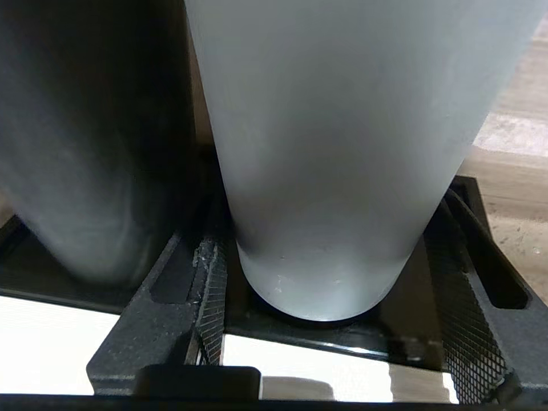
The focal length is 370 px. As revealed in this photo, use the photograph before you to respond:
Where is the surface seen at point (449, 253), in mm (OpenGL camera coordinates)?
(50, -13, -101)

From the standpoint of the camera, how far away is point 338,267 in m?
0.10

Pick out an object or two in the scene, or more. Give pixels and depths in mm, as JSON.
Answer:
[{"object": "lighter grey cup", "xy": [330, 143], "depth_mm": 68}, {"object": "darker cup", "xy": [62, 131], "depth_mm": 92}]

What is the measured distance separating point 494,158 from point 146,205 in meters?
0.17

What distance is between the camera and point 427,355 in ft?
0.40

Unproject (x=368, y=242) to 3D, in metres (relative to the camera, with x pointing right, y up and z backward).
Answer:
(0.024, -0.009, -0.091)

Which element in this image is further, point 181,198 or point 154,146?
point 181,198

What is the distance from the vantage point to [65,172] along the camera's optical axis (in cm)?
10.1

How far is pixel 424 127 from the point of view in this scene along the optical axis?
6.6cm

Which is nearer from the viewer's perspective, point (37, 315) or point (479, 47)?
point (479, 47)

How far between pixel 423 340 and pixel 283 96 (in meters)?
0.11

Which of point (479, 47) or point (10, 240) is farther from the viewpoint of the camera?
point (10, 240)

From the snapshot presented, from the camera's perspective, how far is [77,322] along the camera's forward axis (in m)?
0.13

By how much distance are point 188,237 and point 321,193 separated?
46 mm

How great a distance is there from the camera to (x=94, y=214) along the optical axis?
0.11 meters

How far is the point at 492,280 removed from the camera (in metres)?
0.09

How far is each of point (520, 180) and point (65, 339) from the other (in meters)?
0.23

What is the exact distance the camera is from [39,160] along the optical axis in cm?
9.7
